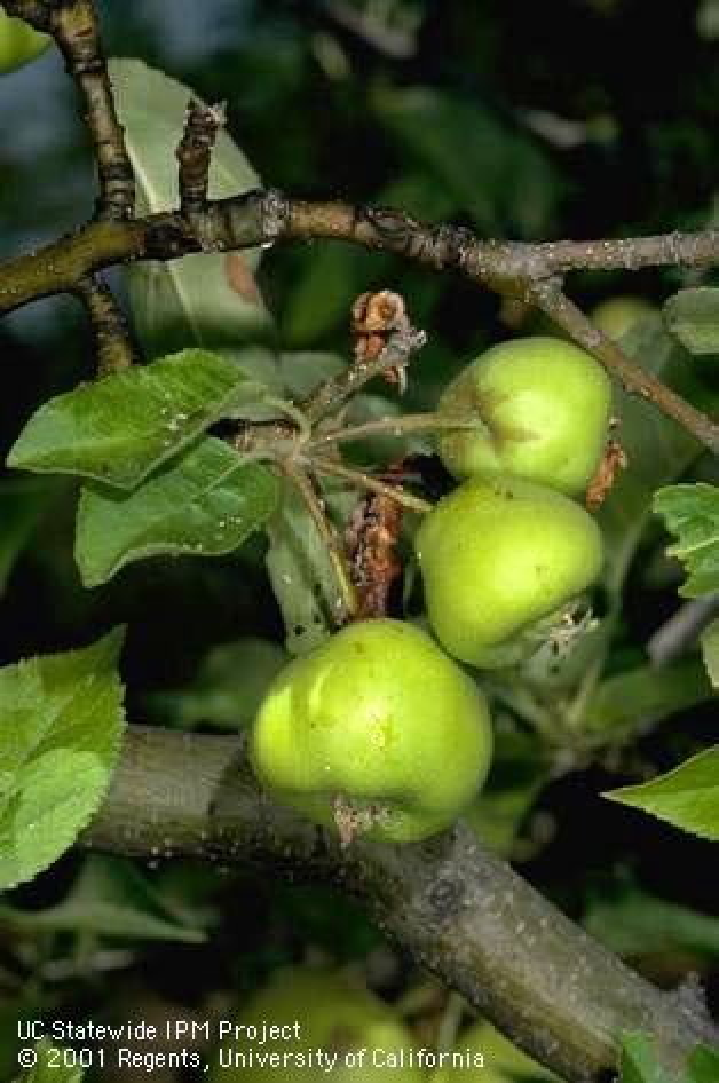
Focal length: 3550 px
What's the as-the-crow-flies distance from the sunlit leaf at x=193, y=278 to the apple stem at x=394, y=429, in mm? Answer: 102mm.
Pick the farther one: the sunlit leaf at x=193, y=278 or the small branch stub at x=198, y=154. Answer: The sunlit leaf.
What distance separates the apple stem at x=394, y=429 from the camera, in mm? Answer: 594mm.
